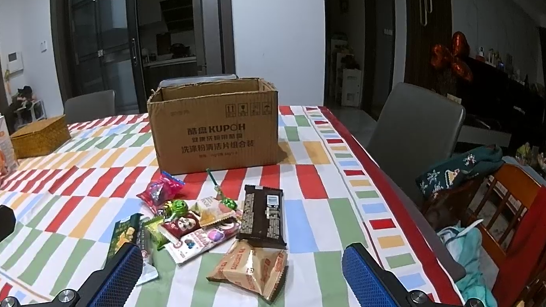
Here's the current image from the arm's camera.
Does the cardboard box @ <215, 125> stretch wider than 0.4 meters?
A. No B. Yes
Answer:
A. No
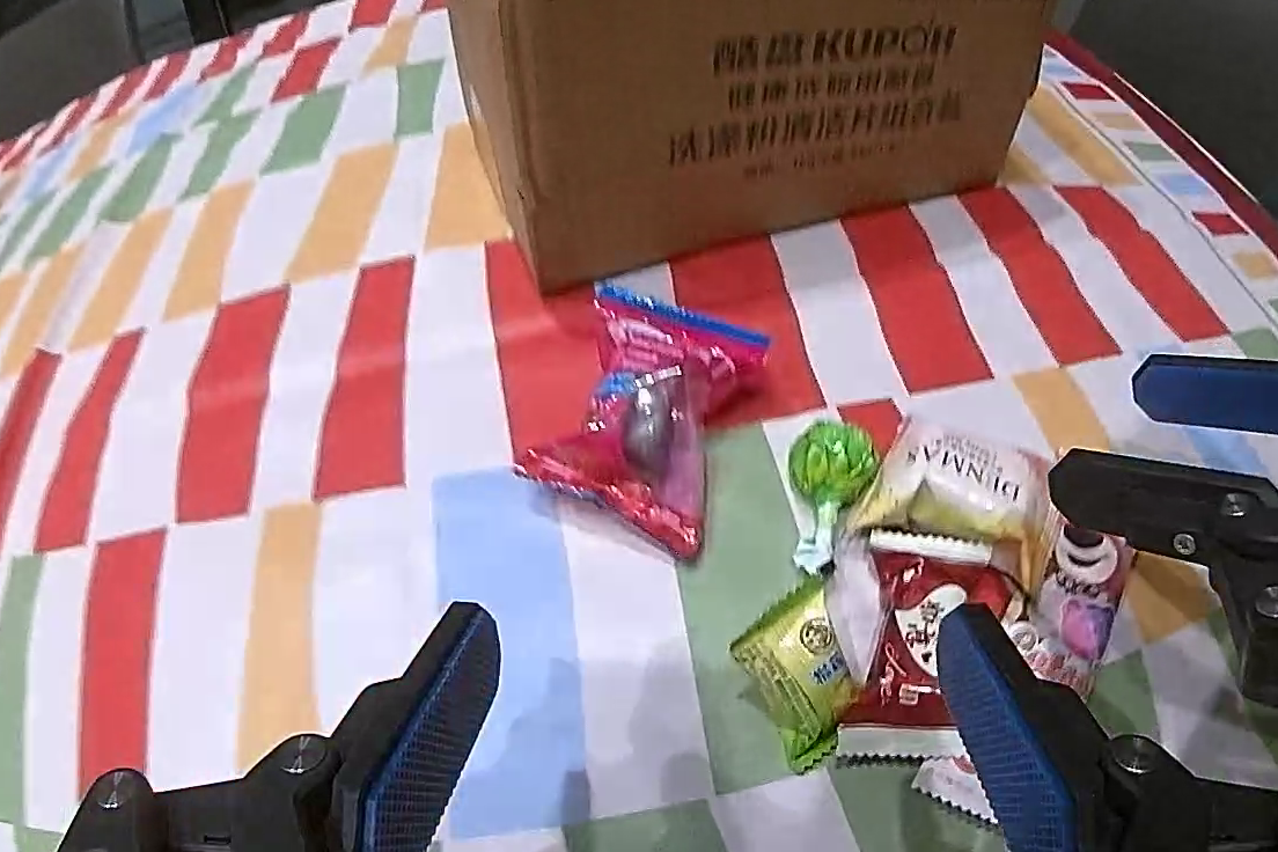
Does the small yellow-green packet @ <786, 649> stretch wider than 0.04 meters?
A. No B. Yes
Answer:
A. No
